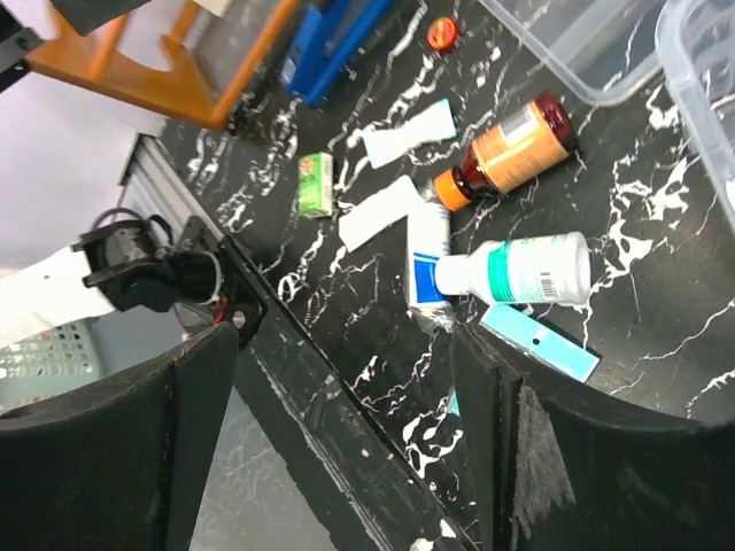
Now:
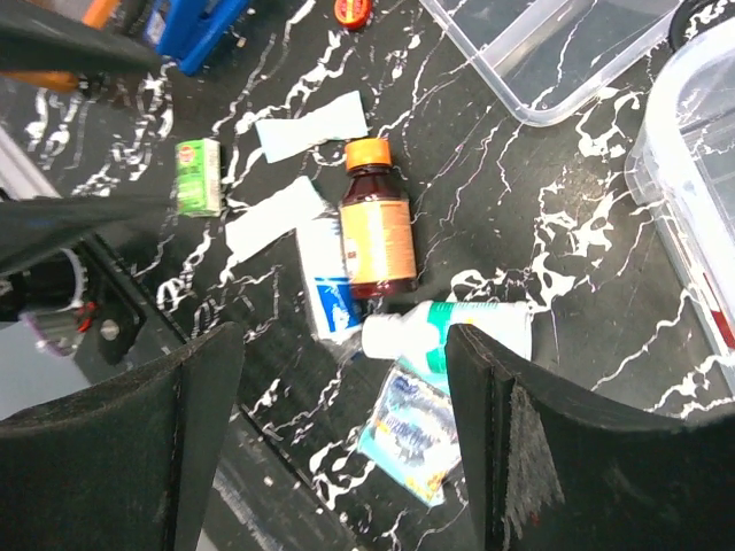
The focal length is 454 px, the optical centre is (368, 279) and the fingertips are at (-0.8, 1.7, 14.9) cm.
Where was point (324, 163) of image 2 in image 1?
[419, 163]
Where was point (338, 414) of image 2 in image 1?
[428, 386]
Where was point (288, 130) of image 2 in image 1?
[389, 138]
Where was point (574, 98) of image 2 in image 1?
[638, 74]
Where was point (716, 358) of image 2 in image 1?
out of view
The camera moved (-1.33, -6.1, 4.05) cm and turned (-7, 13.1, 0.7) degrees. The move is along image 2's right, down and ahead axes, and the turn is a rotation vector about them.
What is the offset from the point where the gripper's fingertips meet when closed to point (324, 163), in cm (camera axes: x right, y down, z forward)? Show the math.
In image 1: (419, 163)
Lens distortion: small
Corrected for the turn = (419, 163) rotated by (7, -13.1, -0.7) degrees = (313, 101)
Shift in y = 101 - 163 = -62 px
Pixels from centre = 101 - 279 = -178 px
Depth = (focal length * move down - pixels from centre * move ahead) / shift = (454 * (-6.1) - (-178) * 4.05) / (-62) = (-2769.4 - (-720.9)) / (-62) = -2048.5 / (-62) = 33.0 cm
Right of the camera = (x - centre x) * depth / focal length = (324 - 368) * 33.0 / 454 = -3.2 cm
Down from the camera = (y - centre y) * depth / focal length = (163 - 279) * 33.0 / 454 = -8.4 cm
Offset = (right, down, depth) - fingertips = (-3.2, -8.4, 33.0) - (-0.8, 1.7, 14.9) = (-2.4, -10.1, 18.1) cm
Would the fingertips close on that exact spot? no
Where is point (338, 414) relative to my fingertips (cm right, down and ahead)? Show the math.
In image 1: (428, 386)
Lens distortion: small
Corrected for the turn = (428, 386) rotated by (7, -13.1, -0.7) degrees = (324, 328)
Shift in y = 328 - 414 = -86 px
Pixels from centre = 328 - 279 = 49 px
Depth = (focal length * move down - pixels from centre * move ahead) / shift = (454 * (-6.1) - 49 * 4.05) / (-86) = (-2769.4 - 198.45) / (-86) = -2967.85 / (-86) = 34.5 cm
Right of the camera = (x - centre x) * depth / focal length = (338 - 368) * 34.5 / 454 = -2.3 cm
Down from the camera = (y - centre y) * depth / focal length = (414 - 279) * 34.5 / 454 = 10.3 cm
Offset = (right, down, depth) - fingertips = (-2.3, 10.3, 34.5) - (-0.8, 1.7, 14.9) = (-1.5, 8.6, 19.6) cm
Would the fingertips close on that exact spot? no
